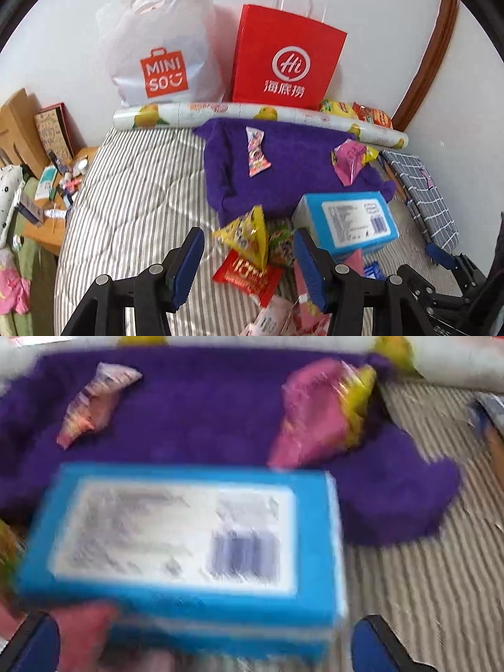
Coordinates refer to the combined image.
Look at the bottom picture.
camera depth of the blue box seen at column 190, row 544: 20.4 centimetres.
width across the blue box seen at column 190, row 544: 9.7 centimetres.
